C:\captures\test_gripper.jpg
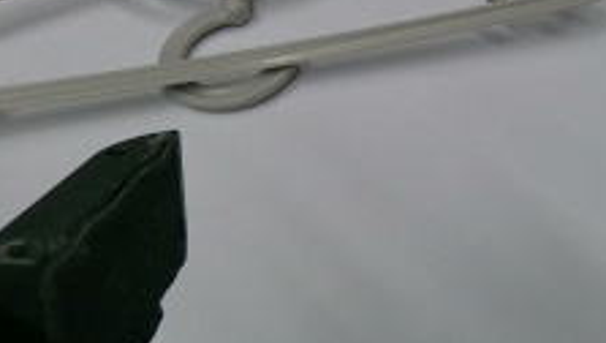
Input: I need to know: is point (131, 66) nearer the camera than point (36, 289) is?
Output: no
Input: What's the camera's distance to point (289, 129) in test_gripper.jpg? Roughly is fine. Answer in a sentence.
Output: It's 24 cm away.
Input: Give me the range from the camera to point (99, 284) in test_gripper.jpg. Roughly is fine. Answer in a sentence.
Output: That's 7 cm.
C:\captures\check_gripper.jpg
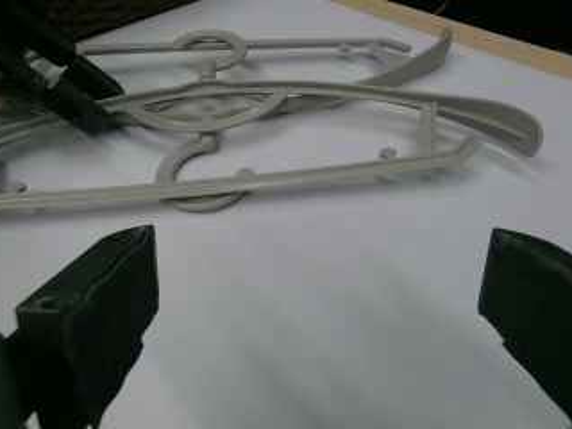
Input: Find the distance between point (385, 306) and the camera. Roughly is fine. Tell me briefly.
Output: About 19 cm.
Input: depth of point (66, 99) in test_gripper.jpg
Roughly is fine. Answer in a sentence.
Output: I'd say 26 cm.
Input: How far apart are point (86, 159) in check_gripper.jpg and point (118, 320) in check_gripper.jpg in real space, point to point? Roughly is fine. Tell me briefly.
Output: 23 cm
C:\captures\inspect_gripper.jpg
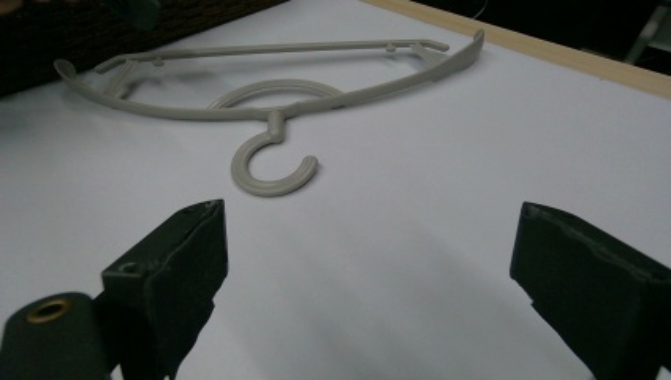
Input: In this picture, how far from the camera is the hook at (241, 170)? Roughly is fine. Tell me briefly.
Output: Roughly 25 cm from the viewpoint.
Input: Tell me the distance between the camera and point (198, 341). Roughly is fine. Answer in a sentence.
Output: Point (198, 341) sits about 17 cm away.
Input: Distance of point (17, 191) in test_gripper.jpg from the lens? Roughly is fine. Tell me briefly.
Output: Roughly 24 cm.
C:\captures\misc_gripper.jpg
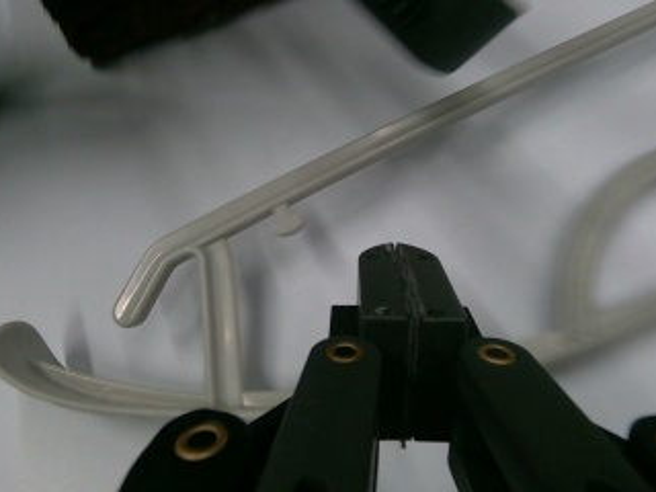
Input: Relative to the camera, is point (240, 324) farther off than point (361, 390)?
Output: yes
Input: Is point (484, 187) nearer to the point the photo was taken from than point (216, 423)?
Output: no
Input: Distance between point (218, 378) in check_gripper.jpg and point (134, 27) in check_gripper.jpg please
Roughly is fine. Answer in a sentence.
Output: My estimate is 39 cm.
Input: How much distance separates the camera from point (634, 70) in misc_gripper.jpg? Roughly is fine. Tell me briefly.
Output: Estimated at 18 cm.
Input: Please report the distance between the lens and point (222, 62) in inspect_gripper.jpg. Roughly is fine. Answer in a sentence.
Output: I'd estimate 37 cm.
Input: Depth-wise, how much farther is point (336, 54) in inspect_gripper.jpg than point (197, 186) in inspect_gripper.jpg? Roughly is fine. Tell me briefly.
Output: By about 12 cm.
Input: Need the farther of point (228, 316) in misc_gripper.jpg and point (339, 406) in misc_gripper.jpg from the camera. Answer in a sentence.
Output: Point (228, 316) in misc_gripper.jpg is deeper.
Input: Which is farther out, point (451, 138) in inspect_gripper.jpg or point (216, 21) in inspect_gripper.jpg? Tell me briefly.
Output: Point (216, 21) in inspect_gripper.jpg.
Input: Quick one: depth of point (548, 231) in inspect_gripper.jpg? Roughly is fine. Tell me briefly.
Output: Looks like 8 cm.
